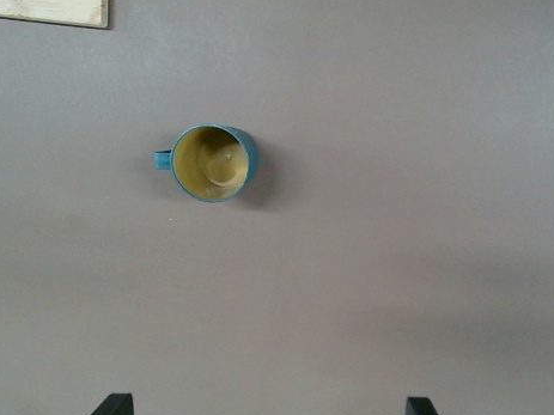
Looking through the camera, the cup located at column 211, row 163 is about 0.59 m away.
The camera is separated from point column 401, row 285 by 0.58 m.
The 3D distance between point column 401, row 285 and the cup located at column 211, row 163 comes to 0.29 m.
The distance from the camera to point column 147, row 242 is 0.61 m.
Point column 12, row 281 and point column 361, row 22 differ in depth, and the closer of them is point column 361, row 22.
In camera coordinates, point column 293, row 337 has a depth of 0.61 m.
